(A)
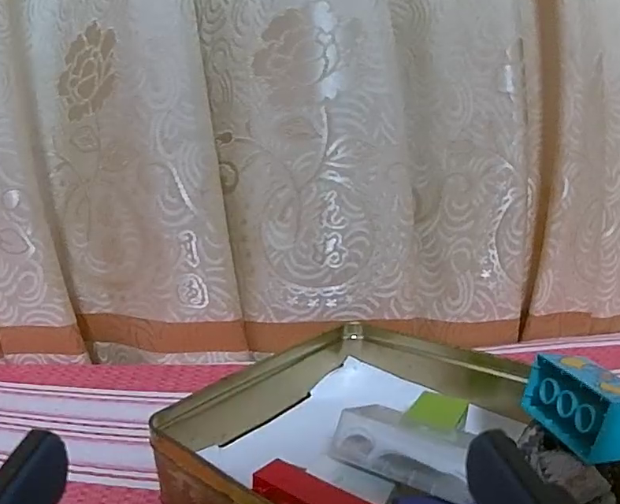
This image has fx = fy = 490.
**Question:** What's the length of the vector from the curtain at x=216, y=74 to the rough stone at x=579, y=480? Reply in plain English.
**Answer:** distance from the curtain at x=216, y=74 to the rough stone at x=579, y=480 is roughly 38.5 centimetres

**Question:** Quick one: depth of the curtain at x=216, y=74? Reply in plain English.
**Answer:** Looking through the camera, the curtain at x=216, y=74 is about 38.7 centimetres away.

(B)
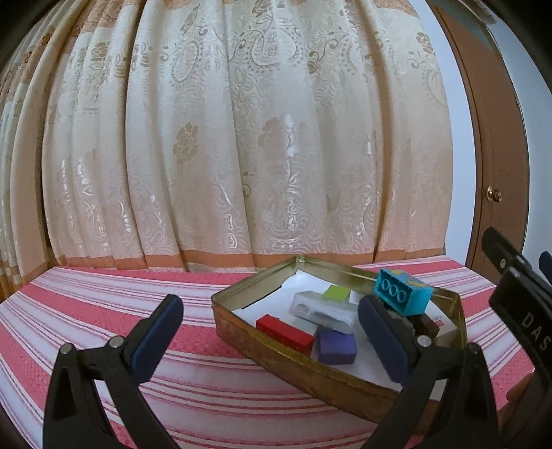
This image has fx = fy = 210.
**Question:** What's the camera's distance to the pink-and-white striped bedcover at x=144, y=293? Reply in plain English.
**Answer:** From the lens, the pink-and-white striped bedcover at x=144, y=293 is about 33.0 centimetres away.

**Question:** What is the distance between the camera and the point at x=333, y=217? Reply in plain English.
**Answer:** The camera depth at the point at x=333, y=217 is 42.7 centimetres.

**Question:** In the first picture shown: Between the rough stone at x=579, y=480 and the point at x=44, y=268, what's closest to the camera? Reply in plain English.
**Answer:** When the rough stone at x=579, y=480 and the point at x=44, y=268 are compared by distance to the camera, the closer is the rough stone at x=579, y=480.

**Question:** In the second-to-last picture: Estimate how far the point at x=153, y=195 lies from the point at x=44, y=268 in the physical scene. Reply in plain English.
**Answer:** The distance from the point at x=44, y=268 to the point at x=153, y=195 is 12.0 centimetres.

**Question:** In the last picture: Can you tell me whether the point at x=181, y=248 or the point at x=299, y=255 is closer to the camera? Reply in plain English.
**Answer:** Of the point at x=181, y=248 and the point at x=299, y=255, the lower depth value goes to the point at x=299, y=255.

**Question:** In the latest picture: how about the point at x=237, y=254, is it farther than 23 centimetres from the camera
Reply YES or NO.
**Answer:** YES

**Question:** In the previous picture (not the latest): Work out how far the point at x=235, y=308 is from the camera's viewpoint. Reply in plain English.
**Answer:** From the lens, the point at x=235, y=308 is about 41.3 centimetres away.

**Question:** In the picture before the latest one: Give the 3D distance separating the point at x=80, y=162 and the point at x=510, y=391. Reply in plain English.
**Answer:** The straight-line distance between the point at x=80, y=162 and the point at x=510, y=391 is 39.4 centimetres.

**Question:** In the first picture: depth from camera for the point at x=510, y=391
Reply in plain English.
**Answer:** The camera sees the point at x=510, y=391 at a depth of 30.2 centimetres.

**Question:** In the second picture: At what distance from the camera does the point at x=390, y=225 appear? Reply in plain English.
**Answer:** The point at x=390, y=225 is at a depth of 40.8 centimetres.

